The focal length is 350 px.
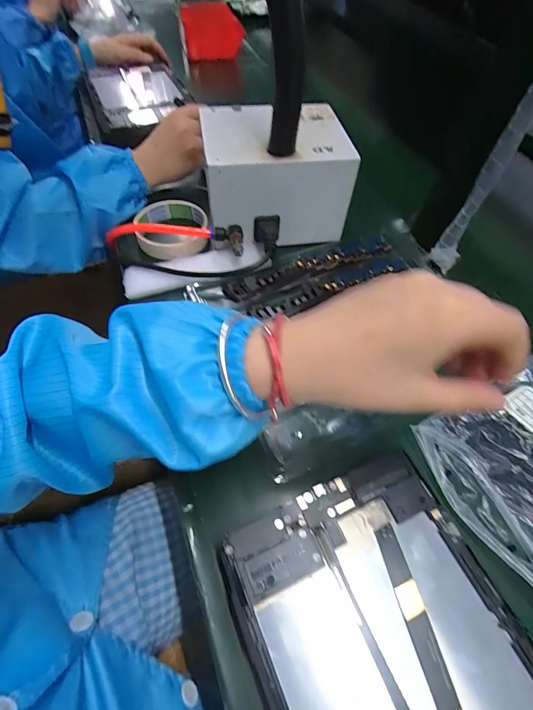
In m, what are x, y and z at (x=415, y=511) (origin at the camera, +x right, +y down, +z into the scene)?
(0.103, 0.109, 0.241)

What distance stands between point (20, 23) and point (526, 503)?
124.0 centimetres

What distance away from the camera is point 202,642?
0.43m

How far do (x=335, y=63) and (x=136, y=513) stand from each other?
1.11 metres

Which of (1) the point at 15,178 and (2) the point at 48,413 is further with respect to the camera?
(1) the point at 15,178

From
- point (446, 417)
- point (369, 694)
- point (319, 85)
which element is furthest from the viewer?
point (319, 85)

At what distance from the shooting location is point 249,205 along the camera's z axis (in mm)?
378

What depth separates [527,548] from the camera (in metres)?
0.24

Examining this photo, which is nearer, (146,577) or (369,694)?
(369,694)

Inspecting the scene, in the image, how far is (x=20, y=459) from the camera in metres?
0.20

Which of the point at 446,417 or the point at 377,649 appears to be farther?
the point at 446,417

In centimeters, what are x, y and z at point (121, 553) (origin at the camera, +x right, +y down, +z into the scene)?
(-15.8, 21.6, 37.8)

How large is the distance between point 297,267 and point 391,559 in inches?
11.69

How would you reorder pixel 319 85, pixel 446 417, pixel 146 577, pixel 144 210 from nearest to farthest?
pixel 446 417 < pixel 146 577 < pixel 144 210 < pixel 319 85

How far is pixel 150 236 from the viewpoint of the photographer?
395 mm

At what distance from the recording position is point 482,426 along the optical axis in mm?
295

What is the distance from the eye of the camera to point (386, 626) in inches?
8.07

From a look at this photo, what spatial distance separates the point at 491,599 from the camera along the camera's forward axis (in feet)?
0.71

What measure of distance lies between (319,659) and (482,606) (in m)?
0.10

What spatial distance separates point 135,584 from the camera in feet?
1.19

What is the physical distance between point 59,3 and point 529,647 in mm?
1345

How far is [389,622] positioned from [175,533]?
285mm

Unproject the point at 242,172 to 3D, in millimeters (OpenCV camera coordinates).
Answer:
(-23, -181, 342)
